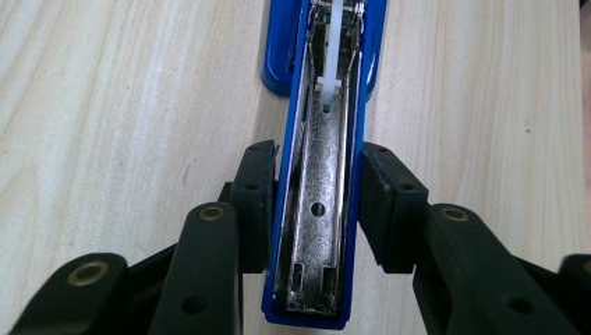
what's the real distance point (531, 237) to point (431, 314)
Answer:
The distance is about 3.9 inches.
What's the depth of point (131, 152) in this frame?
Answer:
I'd say 4.8 inches.
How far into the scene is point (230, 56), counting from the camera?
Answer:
Around 5.3 inches.
